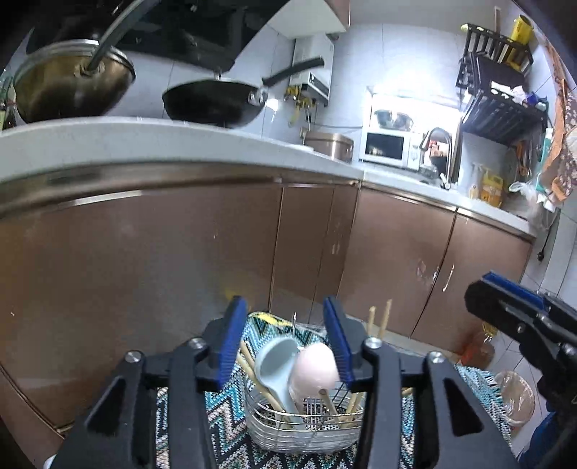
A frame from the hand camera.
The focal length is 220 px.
Q: Check if the point at x=219, y=313 is closer to camera than the point at x=212, y=410.
[1] No
[2] Yes
A: 1
Q: How far is the point at x=119, y=171 from me, looking through this camera?
[1] 74.2 cm
[2] 35.9 cm
[3] 17.4 cm
[4] 8.4 cm
A: 3
Q: Along the viewing direction, how far away is the point at x=115, y=362?
[1] 10.4 cm
[2] 20.5 cm
A: 2
Q: What distance is the point at x=266, y=185 from the camera at?
[1] 58.0 cm
[2] 39.3 cm
A: 2
